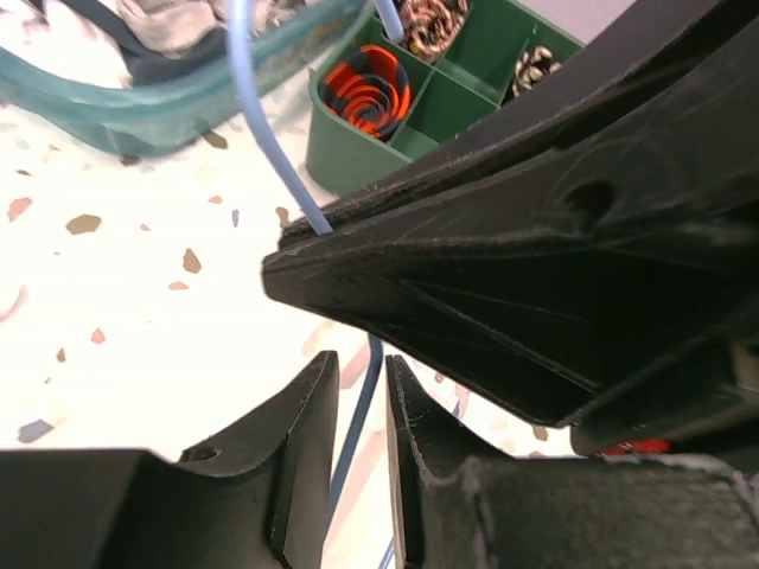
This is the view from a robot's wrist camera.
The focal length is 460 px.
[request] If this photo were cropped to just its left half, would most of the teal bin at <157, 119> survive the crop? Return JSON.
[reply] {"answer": "yes"}
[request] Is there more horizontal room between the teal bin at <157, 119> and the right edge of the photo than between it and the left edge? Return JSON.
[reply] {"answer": "yes"}
